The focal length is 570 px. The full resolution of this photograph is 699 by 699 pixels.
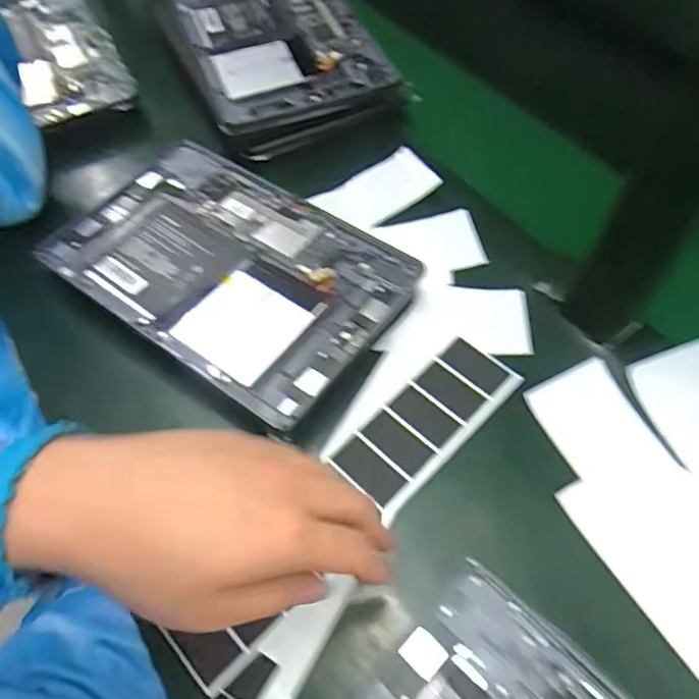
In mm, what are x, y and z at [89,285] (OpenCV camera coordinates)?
(-193, -47, 422)

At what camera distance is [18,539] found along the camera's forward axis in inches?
8.06

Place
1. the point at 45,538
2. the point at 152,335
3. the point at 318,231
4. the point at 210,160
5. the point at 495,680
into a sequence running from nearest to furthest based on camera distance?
the point at 45,538, the point at 495,680, the point at 152,335, the point at 318,231, the point at 210,160

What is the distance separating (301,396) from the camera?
361 millimetres

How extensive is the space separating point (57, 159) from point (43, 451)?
42.2cm

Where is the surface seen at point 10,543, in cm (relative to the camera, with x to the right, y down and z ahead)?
(-12.2, 7.0, 20.5)

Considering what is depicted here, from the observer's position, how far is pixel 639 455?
35.7 centimetres

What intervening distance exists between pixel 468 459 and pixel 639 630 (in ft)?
0.436

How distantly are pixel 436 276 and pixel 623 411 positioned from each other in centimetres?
16.2

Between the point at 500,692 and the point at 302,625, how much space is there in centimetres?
10.7

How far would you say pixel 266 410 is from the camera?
0.365m

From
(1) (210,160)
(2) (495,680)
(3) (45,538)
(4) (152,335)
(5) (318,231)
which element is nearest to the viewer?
(3) (45,538)

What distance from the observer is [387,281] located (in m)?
0.421

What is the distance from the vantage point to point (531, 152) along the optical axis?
1.939ft

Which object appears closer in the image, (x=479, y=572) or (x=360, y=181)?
(x=479, y=572)

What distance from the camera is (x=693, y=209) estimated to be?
0.328m

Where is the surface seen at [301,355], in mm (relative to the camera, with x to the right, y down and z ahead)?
(-33, 4, 383)

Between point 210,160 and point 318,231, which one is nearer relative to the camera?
point 318,231

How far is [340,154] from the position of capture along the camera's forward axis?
0.542 meters

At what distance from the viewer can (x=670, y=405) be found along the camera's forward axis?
0.372 meters

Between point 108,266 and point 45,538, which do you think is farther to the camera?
point 108,266

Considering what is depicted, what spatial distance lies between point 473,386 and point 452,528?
98mm

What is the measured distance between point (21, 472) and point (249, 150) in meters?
0.383
